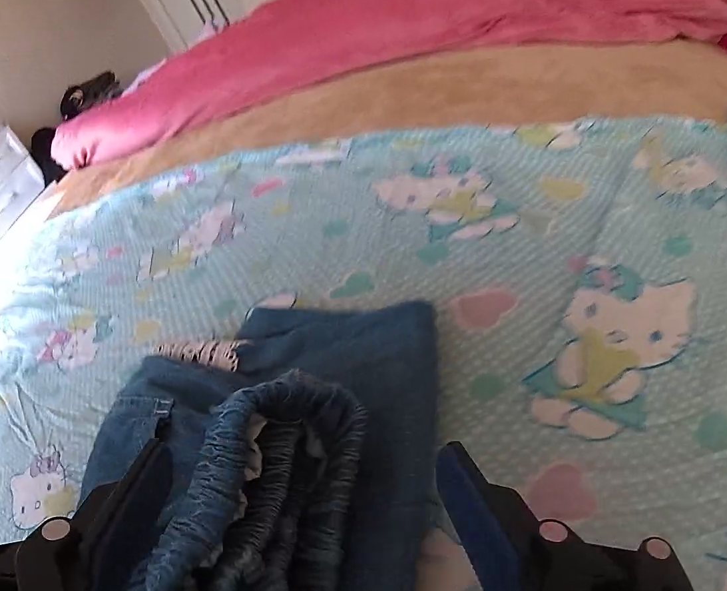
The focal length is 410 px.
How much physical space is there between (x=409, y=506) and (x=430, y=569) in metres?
0.029

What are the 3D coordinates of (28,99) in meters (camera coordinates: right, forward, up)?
(-1.825, 1.542, 1.217)

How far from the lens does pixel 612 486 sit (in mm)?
139

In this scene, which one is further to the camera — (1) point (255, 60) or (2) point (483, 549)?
(1) point (255, 60)

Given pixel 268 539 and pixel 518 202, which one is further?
pixel 518 202

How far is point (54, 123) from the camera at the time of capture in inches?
69.19

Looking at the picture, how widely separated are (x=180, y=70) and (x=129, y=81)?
2.345m

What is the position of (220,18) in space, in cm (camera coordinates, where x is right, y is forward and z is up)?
(-101.6, 256.3, 224.6)

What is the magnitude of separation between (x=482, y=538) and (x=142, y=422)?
0.554 feet

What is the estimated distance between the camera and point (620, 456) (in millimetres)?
147

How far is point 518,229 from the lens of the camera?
0.875ft

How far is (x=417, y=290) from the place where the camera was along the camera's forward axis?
0.835 ft

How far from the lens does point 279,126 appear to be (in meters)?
0.526

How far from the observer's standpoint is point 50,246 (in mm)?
547

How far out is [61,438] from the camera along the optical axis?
25.0 centimetres

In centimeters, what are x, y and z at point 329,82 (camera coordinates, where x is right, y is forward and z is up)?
(-4.6, 62.3, 36.2)

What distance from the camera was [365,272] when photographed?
0.276 meters

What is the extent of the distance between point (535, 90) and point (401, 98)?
170 mm

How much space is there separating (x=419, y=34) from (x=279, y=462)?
27.37 inches

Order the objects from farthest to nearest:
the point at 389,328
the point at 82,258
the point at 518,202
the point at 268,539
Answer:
the point at 82,258
the point at 518,202
the point at 389,328
the point at 268,539

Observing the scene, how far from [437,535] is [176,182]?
1.725 feet

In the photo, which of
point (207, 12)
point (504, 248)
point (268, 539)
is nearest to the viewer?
point (268, 539)

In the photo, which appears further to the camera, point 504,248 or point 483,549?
point 504,248
